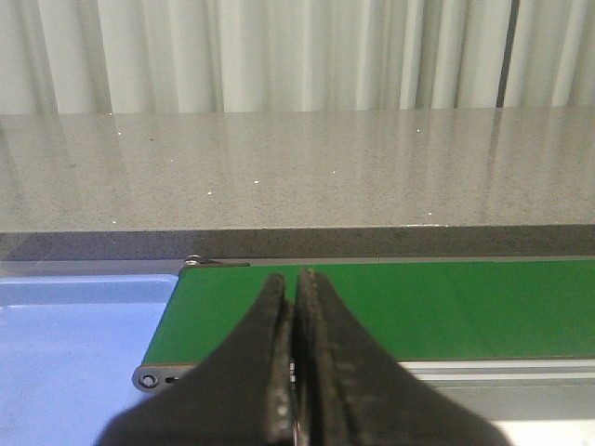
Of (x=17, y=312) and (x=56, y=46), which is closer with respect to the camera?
(x=17, y=312)

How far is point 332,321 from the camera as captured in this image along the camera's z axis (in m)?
0.092

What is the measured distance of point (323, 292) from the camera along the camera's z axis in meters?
0.105

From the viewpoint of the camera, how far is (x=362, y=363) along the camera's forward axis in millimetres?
76

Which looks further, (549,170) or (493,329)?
(549,170)

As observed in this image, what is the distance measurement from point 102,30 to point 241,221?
76.3 cm

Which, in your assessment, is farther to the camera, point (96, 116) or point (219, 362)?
point (96, 116)

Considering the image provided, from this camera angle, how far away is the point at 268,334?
8.6cm

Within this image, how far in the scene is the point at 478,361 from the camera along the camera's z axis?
37.8cm

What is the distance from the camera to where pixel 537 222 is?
0.550 metres

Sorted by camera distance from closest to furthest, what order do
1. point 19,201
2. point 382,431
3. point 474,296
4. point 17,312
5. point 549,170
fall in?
point 382,431 → point 474,296 → point 17,312 → point 19,201 → point 549,170

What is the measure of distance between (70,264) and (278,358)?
0.572 metres

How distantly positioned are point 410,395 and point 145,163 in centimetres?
78.6

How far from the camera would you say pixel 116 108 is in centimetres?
114.4

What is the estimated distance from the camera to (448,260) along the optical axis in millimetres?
558

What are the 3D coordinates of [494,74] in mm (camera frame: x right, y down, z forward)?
(470, -307, 1104)

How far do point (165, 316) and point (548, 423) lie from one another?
35.9cm

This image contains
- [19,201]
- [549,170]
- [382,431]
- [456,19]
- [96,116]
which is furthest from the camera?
[96,116]

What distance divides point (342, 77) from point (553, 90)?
1.682 ft

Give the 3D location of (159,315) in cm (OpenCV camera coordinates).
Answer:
(-16.7, 13.6, 55.1)

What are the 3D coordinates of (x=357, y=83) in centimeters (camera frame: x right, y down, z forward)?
(14.3, -28.9, 110.5)

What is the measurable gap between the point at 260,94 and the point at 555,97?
71.7 cm

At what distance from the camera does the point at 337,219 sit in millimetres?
568
